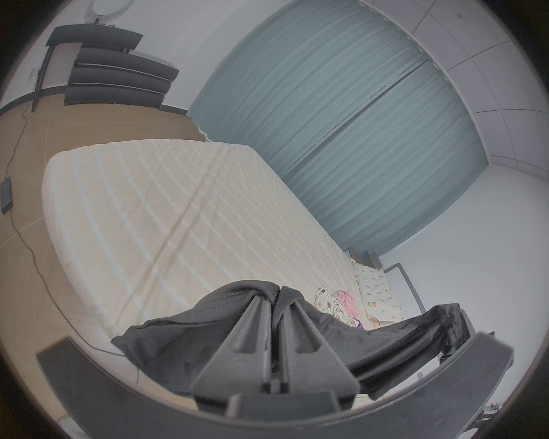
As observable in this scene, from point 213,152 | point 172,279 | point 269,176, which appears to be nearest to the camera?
point 172,279

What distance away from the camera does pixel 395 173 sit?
4.274ft

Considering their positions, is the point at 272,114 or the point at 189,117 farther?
the point at 189,117

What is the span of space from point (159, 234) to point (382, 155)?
1888mm

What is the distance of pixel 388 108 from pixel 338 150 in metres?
0.76

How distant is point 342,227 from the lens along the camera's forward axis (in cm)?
172.6

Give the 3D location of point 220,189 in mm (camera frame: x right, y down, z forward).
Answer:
(-238, -132, 634)

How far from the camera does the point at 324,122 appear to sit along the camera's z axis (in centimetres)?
135.2

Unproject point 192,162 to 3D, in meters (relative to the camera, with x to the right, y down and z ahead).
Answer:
(-0.362, -0.253, 0.582)

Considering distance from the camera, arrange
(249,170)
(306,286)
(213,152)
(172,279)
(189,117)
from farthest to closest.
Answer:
1. (189,117)
2. (249,170)
3. (213,152)
4. (306,286)
5. (172,279)

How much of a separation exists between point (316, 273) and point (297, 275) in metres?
0.20

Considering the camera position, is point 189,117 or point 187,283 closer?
point 187,283

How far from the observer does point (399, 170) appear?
127.6cm

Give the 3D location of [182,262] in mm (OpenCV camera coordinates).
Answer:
(-233, 109, 333)

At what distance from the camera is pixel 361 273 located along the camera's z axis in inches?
51.70

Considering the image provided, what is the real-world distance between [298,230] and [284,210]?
6.46 inches

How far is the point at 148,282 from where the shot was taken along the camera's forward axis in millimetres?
246

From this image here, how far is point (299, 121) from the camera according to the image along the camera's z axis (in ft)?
4.66

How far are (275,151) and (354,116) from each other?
0.95 metres

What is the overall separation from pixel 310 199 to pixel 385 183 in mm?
885

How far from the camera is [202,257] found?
15.05 inches

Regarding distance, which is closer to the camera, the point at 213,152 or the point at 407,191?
the point at 213,152

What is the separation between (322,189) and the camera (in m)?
1.62
